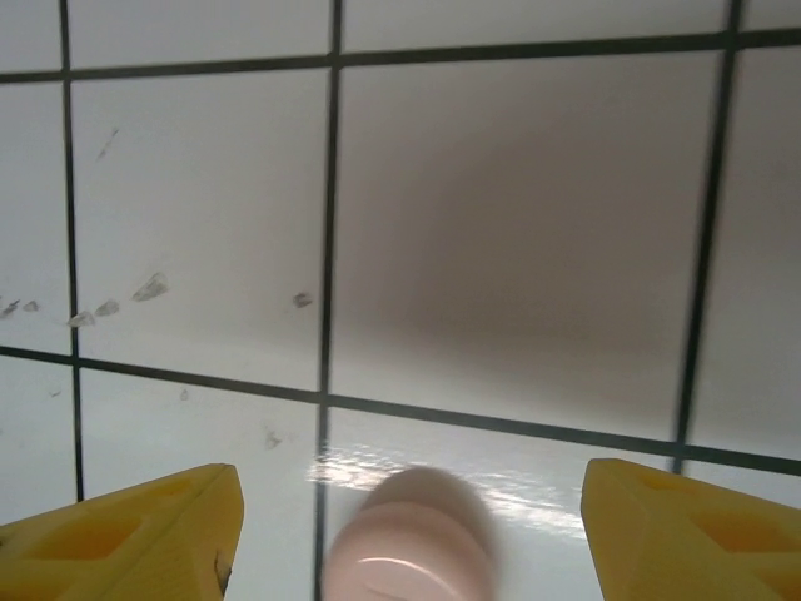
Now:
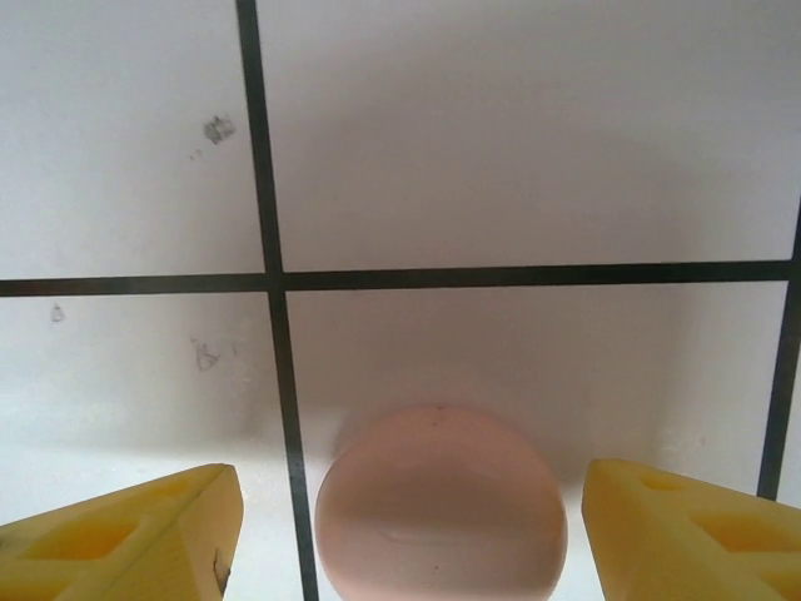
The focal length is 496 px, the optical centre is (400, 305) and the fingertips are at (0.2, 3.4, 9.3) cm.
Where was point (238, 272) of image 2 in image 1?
[301, 389]
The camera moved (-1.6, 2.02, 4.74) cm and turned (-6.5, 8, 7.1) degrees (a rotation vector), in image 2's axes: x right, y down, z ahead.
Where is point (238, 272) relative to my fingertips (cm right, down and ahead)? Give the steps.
In image 1: (301, 389)
Lens distortion: small
Corrected for the turn = (301, 389) rotated by (6.5, -8, -7.1) degrees = (237, 350)
Shift in y = 350 - 272 = 78 px
Pixels from centre = 350 - 305 = 45 px
Depth = (focal length × move down - pixels from centre × move ahead) / shift = (496 × 2.02 - 45 × 4.74) / 78 = (1001.92 - 213.3) / 78 = 788.62 / 78 = 10.1 cm
Right of the camera = (x - centre x) × depth / focal length = (238 - 400) × 10.1 / 496 = -3.3 cm
Down from the camera = (y - centre y) × depth / focal length = (272 - 305) × 10.1 / 496 = -0.7 cm
Offset = (right, down, depth) - fingertips = (-3.3, -0.7, 10.1) - (0.2, 3.4, 9.3) = (-3.5, -4.1, 0.8) cm
Between the fingers? no
